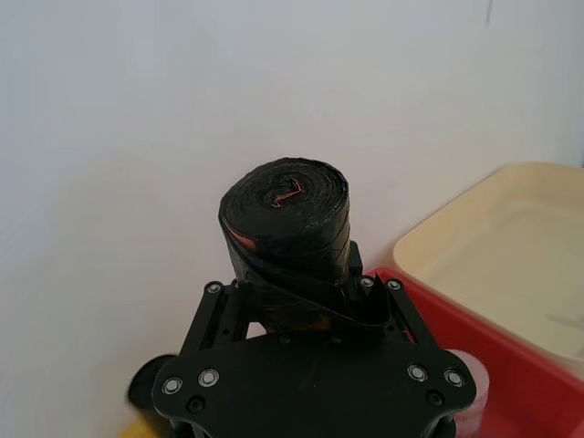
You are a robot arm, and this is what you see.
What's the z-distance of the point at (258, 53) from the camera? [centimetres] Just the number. 29.8
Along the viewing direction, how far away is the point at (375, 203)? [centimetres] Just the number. 44.8
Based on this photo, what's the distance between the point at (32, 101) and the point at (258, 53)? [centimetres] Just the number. 16.8
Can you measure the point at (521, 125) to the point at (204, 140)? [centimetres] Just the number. 52.4
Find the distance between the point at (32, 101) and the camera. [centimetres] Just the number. 21.7
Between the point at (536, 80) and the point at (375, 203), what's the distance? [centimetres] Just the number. 34.2
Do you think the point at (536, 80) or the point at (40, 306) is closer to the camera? point at (40, 306)
